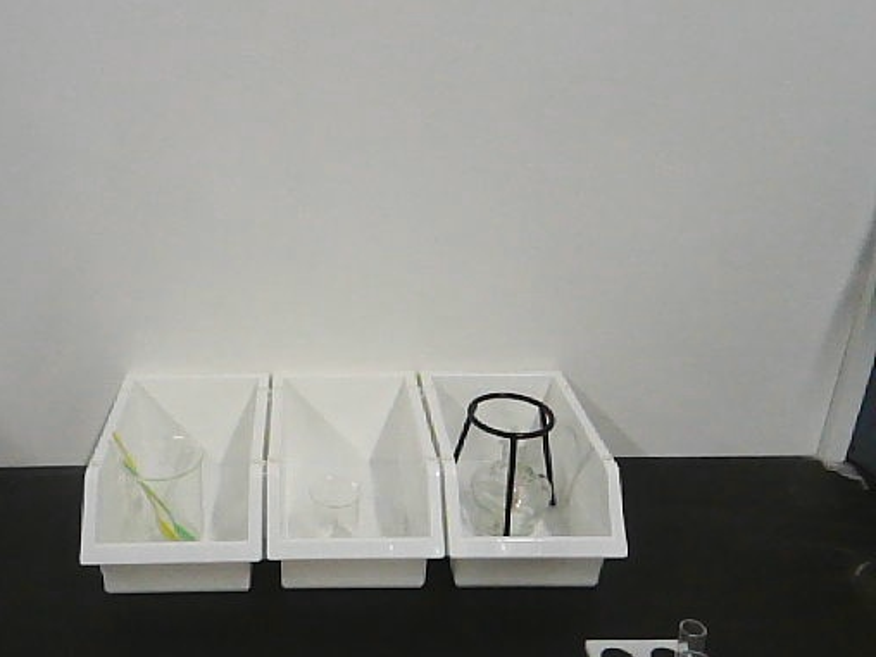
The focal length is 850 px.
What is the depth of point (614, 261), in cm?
87.6
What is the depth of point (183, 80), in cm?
78.9
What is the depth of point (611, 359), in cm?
92.0
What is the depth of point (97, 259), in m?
0.854
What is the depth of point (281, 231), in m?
0.853
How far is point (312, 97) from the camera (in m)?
0.797
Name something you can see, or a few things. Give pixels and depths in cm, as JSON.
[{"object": "yellow green stirring stick", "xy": [171, 530], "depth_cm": 83.0}, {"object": "clear round glass flask", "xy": [530, 504], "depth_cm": 87.5}, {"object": "black wire tripod stand", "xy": [471, 419], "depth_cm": 91.8}, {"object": "large glass beaker", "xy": [157, 475], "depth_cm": 92.8}, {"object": "small glass beaker", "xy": [335, 500], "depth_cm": 87.9}]
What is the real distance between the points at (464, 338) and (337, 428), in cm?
16.9
